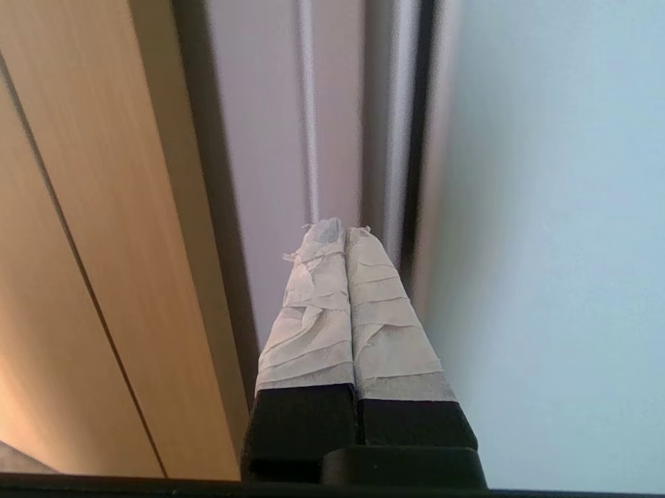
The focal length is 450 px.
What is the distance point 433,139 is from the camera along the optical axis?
0.422 meters

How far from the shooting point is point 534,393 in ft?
1.701

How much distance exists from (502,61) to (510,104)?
3.5cm

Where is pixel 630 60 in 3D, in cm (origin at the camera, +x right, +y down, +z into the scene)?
(21.1, -13.4, 33.5)

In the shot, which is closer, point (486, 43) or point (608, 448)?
point (486, 43)

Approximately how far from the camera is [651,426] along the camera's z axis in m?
0.477

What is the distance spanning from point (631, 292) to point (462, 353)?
0.183m

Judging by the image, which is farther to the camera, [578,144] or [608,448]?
[608,448]

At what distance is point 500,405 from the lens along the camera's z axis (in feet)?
1.803

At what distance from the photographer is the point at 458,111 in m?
0.401

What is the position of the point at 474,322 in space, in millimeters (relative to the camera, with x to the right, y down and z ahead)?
(156, 82, 508)

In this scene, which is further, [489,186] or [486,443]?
[486,443]

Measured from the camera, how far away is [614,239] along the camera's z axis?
0.402m

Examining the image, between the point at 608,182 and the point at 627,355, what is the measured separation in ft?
0.591

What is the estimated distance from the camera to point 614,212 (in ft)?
1.282

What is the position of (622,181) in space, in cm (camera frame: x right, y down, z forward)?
(23.1, -5.4, 37.6)

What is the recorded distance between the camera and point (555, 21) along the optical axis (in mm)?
343

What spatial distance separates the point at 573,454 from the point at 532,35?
462 millimetres

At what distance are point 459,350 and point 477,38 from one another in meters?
0.334

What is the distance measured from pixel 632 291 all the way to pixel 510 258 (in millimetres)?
103

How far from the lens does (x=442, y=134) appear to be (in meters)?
0.417
